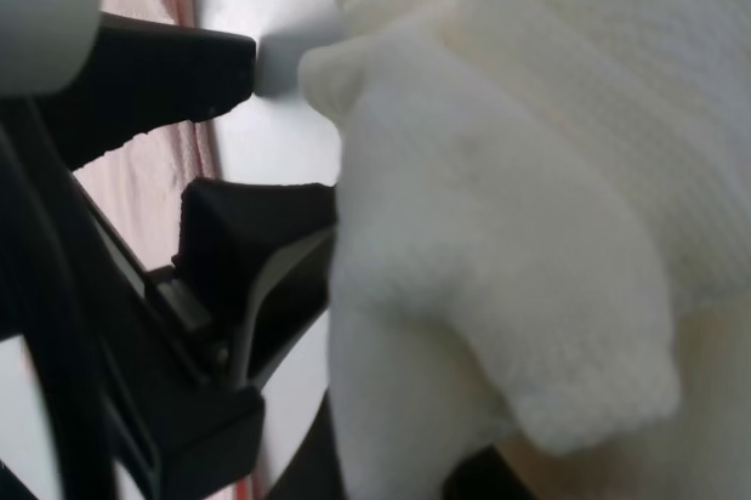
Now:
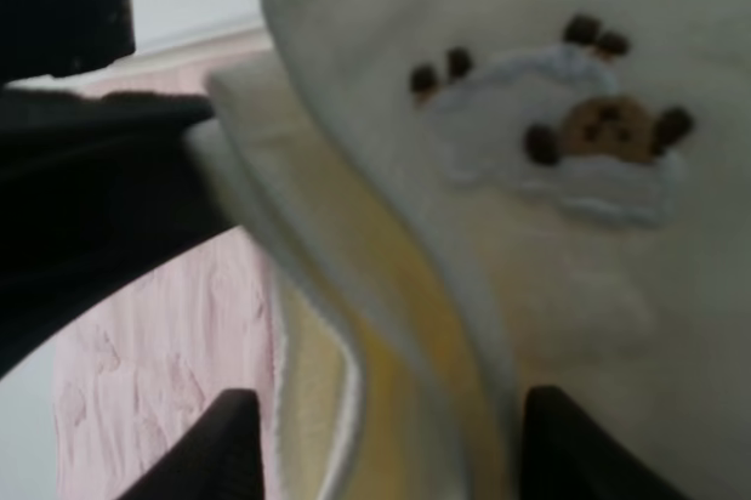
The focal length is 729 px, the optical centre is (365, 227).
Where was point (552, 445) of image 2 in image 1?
on the gripper
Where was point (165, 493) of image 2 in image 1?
on the gripper
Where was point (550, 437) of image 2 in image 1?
on the gripper
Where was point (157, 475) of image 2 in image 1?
on the gripper
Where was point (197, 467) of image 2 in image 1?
on the gripper
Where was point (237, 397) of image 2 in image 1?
on the gripper
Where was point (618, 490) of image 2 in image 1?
on the gripper
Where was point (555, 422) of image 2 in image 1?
on the gripper
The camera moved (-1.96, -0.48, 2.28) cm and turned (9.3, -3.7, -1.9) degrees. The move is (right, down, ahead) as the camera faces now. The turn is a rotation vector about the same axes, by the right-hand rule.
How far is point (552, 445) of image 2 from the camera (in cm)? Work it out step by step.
In image 1: it moves with the camera, so can't triangulate
Depth by eye: about 10.1 cm
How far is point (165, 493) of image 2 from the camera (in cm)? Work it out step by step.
In image 1: it moves with the camera, so can't triangulate
Depth by eye: about 8.6 cm
